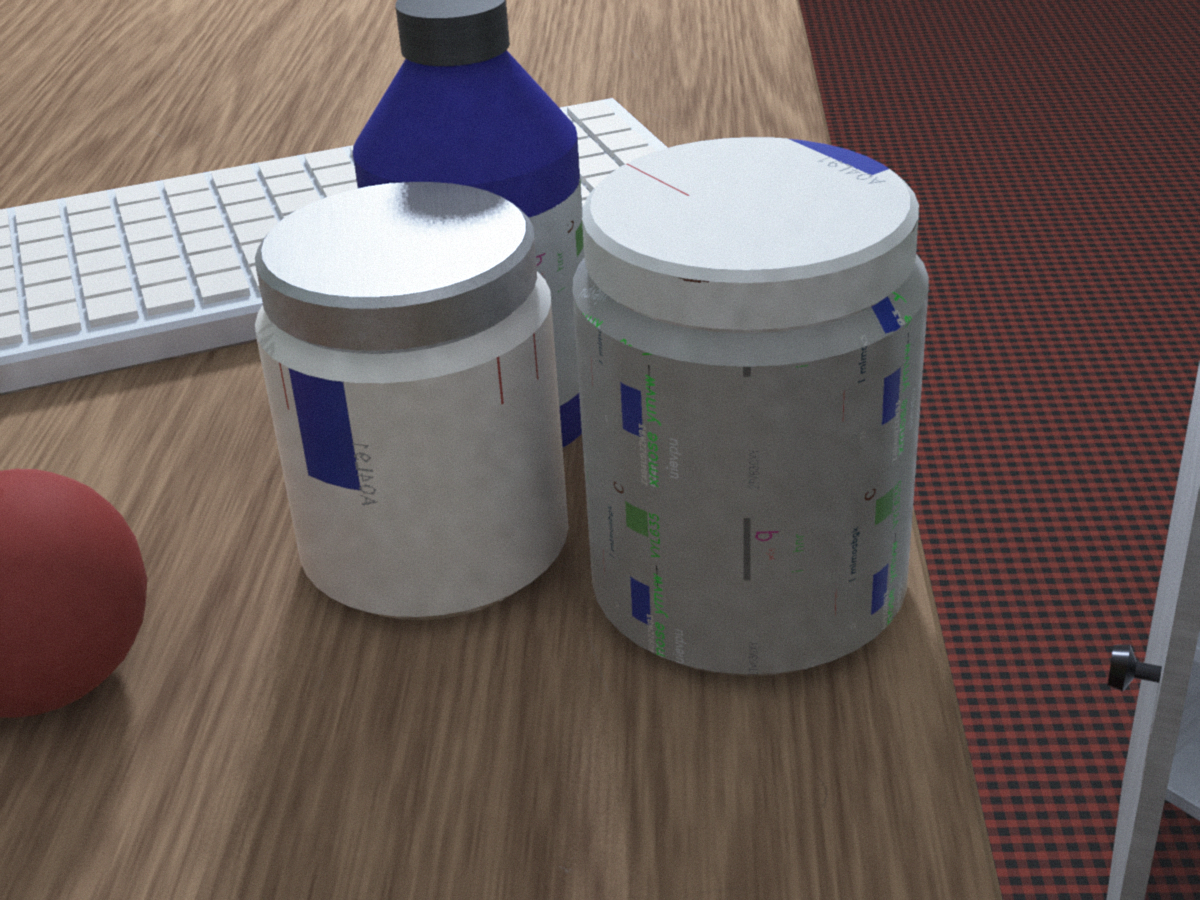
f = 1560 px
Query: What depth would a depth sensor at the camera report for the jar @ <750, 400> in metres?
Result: 0.333
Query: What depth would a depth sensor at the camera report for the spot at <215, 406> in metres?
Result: 0.505
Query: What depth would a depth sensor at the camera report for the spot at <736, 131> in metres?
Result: 0.679
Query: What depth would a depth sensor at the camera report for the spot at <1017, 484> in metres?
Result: 1.773
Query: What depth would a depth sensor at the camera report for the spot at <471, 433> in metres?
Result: 0.375
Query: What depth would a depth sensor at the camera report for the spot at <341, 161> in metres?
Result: 0.629
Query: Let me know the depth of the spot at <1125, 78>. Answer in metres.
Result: 2.815
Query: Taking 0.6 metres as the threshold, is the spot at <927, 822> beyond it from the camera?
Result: nope
